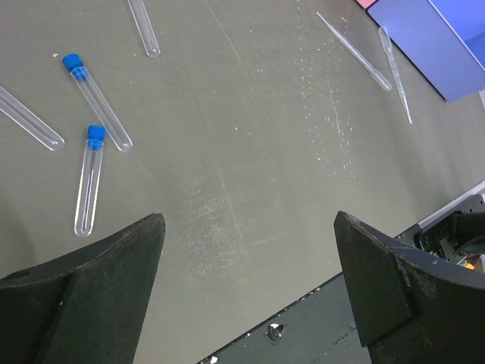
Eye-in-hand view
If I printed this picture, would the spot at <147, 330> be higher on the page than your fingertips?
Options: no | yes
no

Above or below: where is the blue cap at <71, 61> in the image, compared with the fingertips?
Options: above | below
above

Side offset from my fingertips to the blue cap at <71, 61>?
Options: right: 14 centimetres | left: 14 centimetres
left: 14 centimetres

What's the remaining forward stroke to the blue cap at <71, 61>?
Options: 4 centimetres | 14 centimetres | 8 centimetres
14 centimetres

